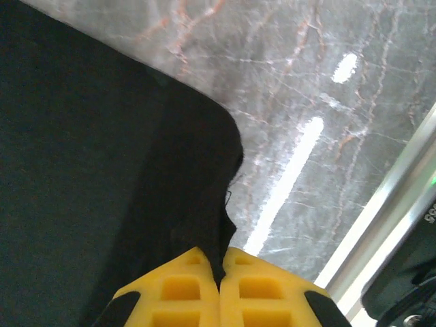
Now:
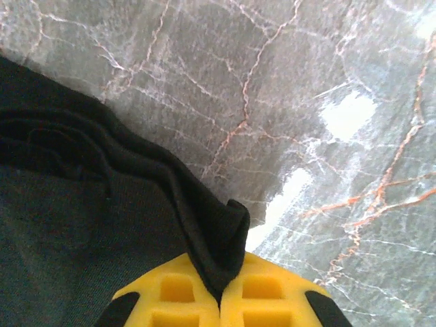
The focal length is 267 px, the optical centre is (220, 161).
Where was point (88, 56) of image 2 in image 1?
out of view
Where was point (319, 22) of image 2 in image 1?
out of view
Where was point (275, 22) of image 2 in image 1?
out of view
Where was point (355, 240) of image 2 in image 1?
[182, 58]
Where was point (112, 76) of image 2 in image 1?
out of view
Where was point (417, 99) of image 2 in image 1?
out of view
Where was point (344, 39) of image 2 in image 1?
out of view
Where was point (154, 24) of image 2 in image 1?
out of view
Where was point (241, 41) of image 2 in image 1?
out of view
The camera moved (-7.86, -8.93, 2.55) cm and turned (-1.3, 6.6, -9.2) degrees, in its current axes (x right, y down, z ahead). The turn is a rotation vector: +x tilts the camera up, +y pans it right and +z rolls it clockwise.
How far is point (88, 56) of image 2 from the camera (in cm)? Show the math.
In image 1: out of view, so can't triangulate
Estimated depth ≈ 7.8 cm
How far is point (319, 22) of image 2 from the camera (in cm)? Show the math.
In image 1: out of view, so can't triangulate
Estimated depth ≈ 7.5 cm
